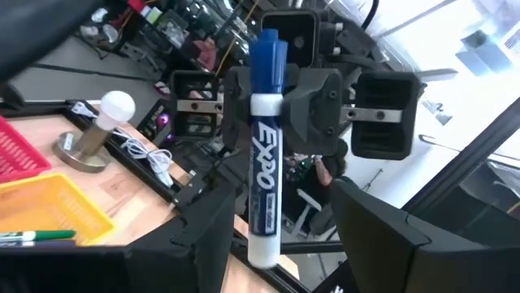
In the gripper frame, the vertical correction needed to align with the green marker at [32, 237] is 5.8 inches down.
The green marker at [32, 237] lies to the gripper's left.
Along where the gripper points, the separation between its tips and the green marker at [32, 237] is 6.2 inches.
